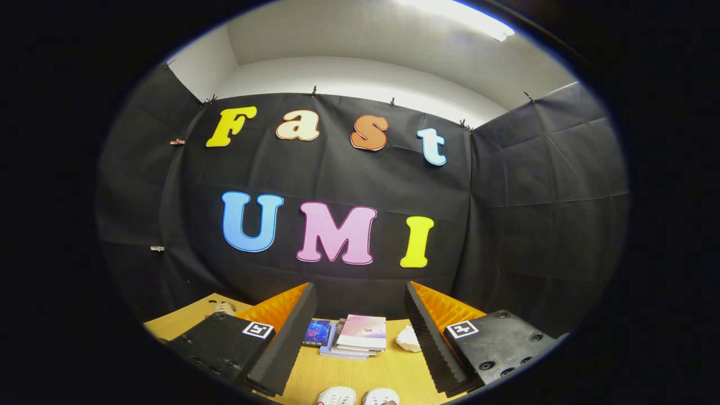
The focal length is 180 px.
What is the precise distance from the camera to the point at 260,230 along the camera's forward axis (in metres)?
0.778

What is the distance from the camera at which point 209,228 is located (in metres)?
0.726

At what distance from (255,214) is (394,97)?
1242mm

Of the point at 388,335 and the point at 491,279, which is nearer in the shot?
the point at 388,335

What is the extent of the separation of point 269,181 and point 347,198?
0.407m

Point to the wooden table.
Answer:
(360, 371)

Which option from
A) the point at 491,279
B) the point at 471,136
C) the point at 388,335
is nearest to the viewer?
the point at 388,335

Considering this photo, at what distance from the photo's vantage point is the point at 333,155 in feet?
2.890

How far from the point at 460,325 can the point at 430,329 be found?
17 mm

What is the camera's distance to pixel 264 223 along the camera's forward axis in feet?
2.580

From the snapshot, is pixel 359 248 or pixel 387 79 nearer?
pixel 359 248

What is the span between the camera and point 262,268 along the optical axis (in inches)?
29.67

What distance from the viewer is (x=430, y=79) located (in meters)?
1.189

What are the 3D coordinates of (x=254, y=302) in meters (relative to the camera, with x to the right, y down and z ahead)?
(-0.578, 0.555, 0.722)

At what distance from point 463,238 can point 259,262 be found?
1092 mm

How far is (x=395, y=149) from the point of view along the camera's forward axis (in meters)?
0.921

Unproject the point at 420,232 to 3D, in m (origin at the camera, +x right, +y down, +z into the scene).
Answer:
(0.284, 0.133, 0.909)

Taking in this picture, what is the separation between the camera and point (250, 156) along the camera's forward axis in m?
0.813
